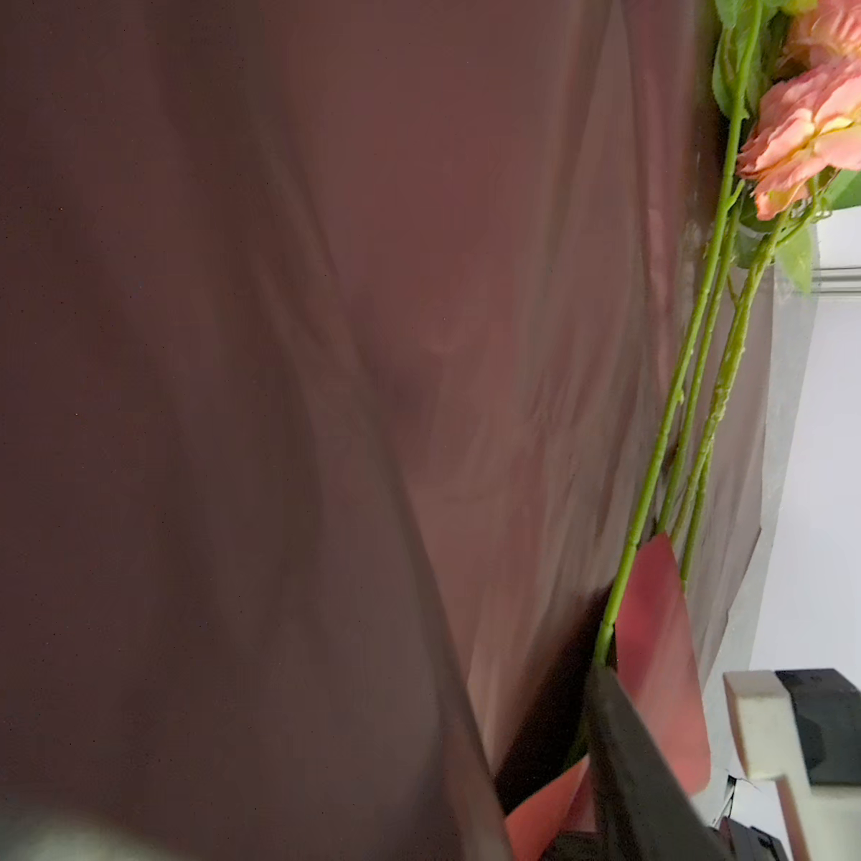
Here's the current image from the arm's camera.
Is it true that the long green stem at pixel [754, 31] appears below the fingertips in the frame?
no
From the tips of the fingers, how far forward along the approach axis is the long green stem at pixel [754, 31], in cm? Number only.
23.7
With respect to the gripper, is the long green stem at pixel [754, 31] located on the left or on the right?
right
